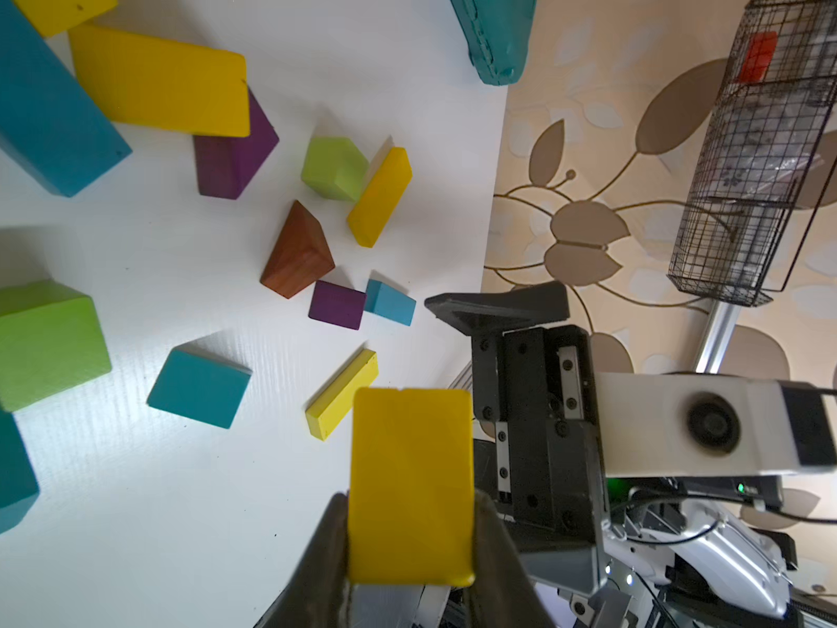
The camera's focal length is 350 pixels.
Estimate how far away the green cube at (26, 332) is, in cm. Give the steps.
Actual size ≈ 3.9 cm
Edges: (9, 288), (51, 394)
Size in pixels = √((51 - 9)² + (394 - 288)²) = 114 px
Distance from the camera = focal length · actual size / size in pixels = 350 · 3.9 / 114 = 12.0 cm
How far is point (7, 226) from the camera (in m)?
0.125
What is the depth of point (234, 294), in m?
0.211
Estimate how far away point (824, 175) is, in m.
0.490
